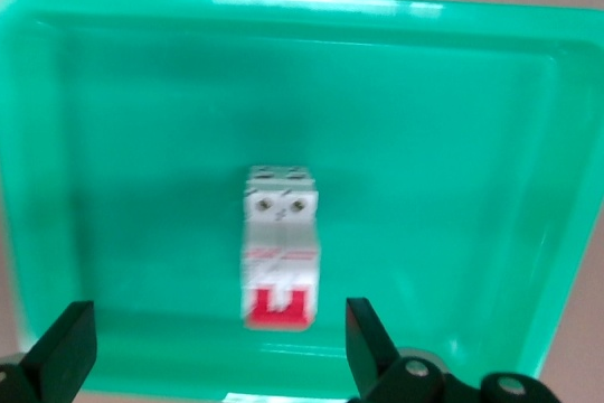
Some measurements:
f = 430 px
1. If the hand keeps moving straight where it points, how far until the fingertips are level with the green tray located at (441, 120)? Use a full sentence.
Looking down the gripper's axis, the fingertips are behind the green tray located at (441, 120) by 93 millimetres.
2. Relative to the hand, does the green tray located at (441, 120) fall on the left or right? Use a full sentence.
To bring the tool in line with the green tray located at (441, 120), nudge it right.
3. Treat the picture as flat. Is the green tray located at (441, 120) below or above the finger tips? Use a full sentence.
The green tray located at (441, 120) appears above the finger tips in the picture.
